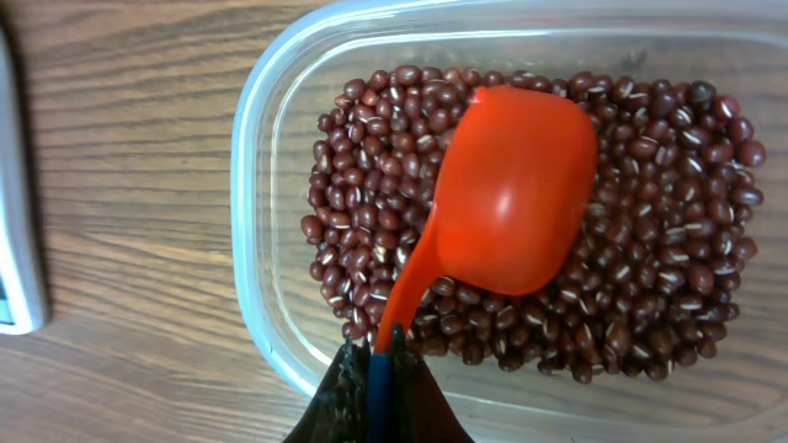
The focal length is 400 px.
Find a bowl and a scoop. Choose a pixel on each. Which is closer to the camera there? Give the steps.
Bowl: pixel (715, 42), depth ≈ 14.0 cm
Scoop: pixel (515, 177), depth ≈ 10.2 cm
Comparison: 10.2 < 14.0
Answer: scoop
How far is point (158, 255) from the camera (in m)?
0.21
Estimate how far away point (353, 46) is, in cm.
16.8
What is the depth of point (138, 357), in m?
0.23
